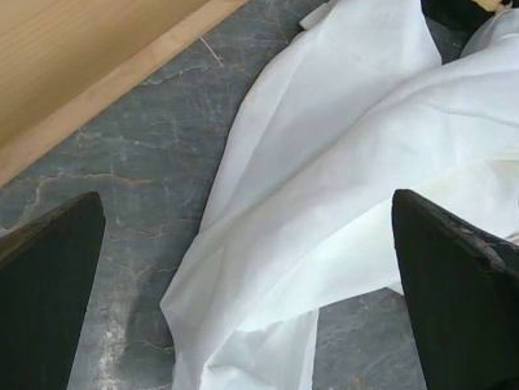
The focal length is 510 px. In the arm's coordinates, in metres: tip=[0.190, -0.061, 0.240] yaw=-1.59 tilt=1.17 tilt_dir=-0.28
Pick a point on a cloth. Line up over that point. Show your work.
Cloth: pixel (355, 115)
Going straight down, the gripper lands at: (72, 227)
Offset right in the image ≈ 0.214 m
Offset up in the image ≈ 0.094 m
Image right, in the arm's axes = (cos(yaw), sin(yaw)) = (cos(-1.59), sin(-1.59)) = (-0.019, -1.000)
Image up, in the arm's axes = (-sin(yaw), cos(yaw)) = (1.000, -0.019)
Move = offset right × image right + offset up × image up = 0.214 × (-0.019, -1.000) + 0.094 × (1.000, -0.019) = (0.090, -0.216) m
Goal = tip + move = (0.190, -0.061) + (0.090, -0.216) = (0.280, -0.277) m
Length of the move = √(0.090² + (-0.216)²) = 0.234 m
Lined up already (within 0.02 m)? 0.234 ≥ 0.02, so no
